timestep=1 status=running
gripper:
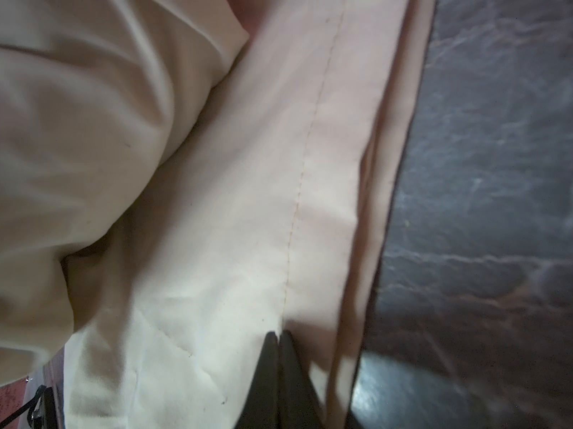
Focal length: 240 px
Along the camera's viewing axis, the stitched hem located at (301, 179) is 0.094 m out.
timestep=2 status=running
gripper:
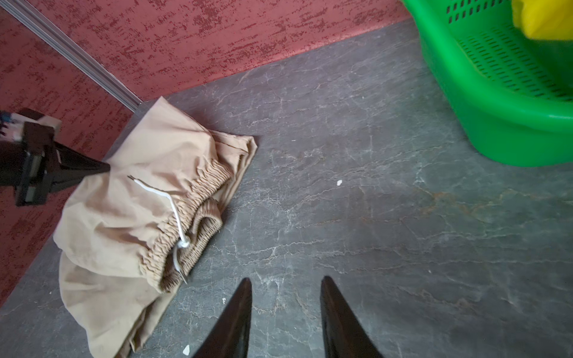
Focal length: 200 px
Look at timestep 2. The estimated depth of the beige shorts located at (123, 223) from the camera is 0.279 m.
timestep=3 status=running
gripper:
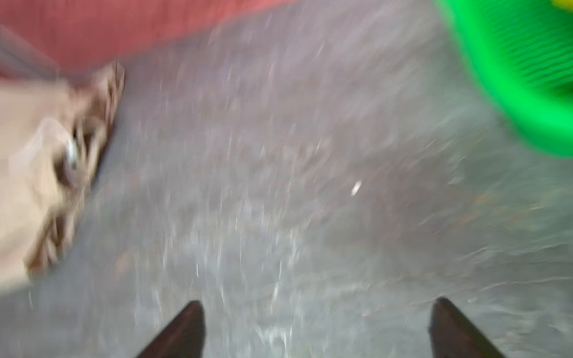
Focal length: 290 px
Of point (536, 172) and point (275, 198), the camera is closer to point (536, 172).
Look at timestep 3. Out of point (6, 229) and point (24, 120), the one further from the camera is point (24, 120).
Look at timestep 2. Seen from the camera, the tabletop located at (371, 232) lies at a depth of 0.199 m.
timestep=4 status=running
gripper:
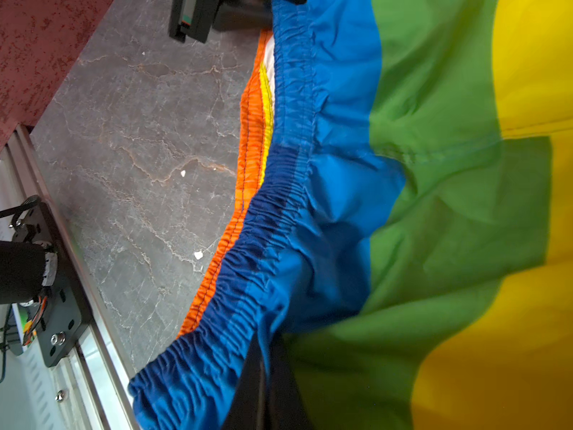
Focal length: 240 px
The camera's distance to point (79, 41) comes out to 0.390 m.
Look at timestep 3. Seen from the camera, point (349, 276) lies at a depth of 0.232 m.
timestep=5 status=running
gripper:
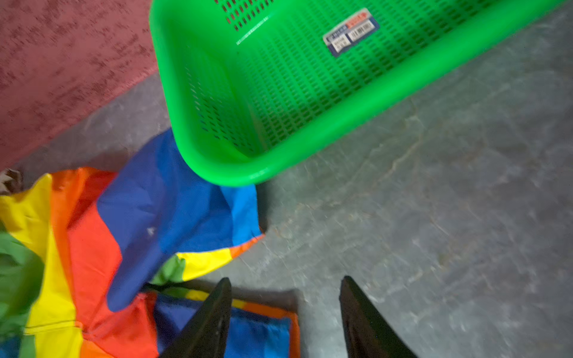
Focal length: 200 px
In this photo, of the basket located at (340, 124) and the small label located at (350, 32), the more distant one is the small label.
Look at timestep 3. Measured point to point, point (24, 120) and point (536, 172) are 0.691 m apart.
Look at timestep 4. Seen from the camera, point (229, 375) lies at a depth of 0.096 m.
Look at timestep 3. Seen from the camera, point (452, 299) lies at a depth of 0.195 m.
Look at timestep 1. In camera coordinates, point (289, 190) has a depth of 0.096 m.
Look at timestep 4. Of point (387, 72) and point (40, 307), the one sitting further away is point (40, 307).
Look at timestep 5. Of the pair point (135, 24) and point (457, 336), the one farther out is point (135, 24).
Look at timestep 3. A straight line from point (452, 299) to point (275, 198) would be 0.166 m long.
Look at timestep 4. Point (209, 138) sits 0.228 m from the camera.
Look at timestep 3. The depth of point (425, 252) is 0.212 m.
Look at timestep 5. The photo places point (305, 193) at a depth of 0.213 m.
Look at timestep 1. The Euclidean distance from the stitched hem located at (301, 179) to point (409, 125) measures 0.040 m.
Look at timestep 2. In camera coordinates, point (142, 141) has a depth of 0.346 m.
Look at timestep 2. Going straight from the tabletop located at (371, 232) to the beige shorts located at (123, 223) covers 0.319 m.
